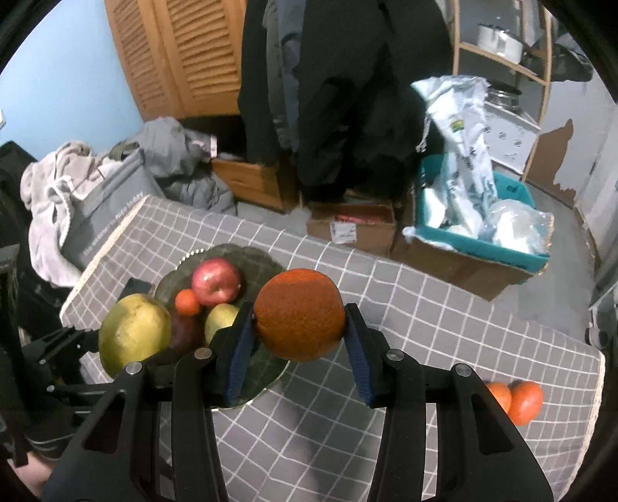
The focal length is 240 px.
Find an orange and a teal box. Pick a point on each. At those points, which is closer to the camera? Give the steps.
Orange: pixel (299, 312), depth ≈ 9.8 cm
Teal box: pixel (445, 236), depth ≈ 39.4 cm
Comparison: 9.8 < 39.4
Closer: orange
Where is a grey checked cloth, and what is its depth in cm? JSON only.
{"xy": [305, 441], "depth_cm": 19.9}
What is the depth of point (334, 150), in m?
0.495
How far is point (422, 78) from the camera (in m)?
0.344
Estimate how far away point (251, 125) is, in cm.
55.8
